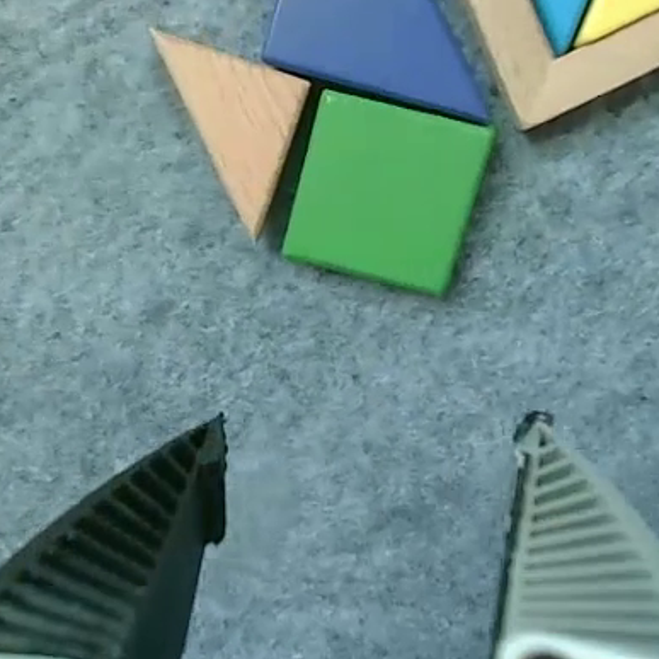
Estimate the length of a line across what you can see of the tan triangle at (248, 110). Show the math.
Actual size ≈ 2.4 cm
Endpoints: (200, 135), (307, 82)
Size in pixels = √((307 − 200)² + (135 − 82)²) = 119 px
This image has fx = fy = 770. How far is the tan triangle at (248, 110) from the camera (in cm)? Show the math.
Depth = focal length × actual size / size in pixels = 770 × 2.4 / 119 = 15.5 cm
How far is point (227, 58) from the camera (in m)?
0.15
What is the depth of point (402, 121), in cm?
15.2
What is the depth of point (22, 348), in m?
0.18
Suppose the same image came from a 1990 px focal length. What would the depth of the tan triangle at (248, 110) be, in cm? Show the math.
Depth = focal length × actual size / size in pixels = 1990 × 2.4 / 119 = 40.1 cm
